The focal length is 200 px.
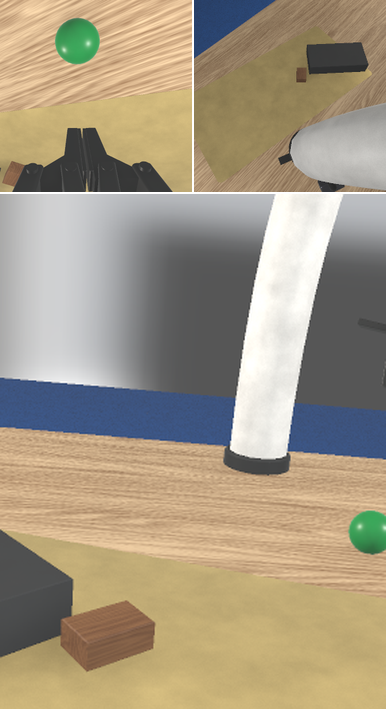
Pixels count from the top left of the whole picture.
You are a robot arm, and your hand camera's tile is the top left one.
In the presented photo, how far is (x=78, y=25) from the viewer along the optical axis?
17.5 centimetres

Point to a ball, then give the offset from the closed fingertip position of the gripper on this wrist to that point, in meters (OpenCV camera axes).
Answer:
(77, 41), offset (-0.008, -0.070, 0.061)

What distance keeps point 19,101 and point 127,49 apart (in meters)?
0.16

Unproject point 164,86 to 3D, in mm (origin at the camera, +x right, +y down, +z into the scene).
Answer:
(81, -12, 257)

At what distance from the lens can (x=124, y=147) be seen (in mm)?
335

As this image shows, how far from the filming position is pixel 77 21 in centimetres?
17.8

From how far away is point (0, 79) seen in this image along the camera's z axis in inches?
9.73

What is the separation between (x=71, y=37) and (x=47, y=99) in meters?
0.12

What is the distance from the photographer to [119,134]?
1.033 ft

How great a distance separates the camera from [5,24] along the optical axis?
0.20 m

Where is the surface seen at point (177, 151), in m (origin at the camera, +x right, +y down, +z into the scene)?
(0.126, 0.087, 0.339)

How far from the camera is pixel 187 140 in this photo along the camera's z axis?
1.057 ft

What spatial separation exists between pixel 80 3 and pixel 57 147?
0.23 meters

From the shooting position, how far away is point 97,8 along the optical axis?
0.20 metres

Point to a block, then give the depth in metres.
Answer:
[13,173], 0.353 metres
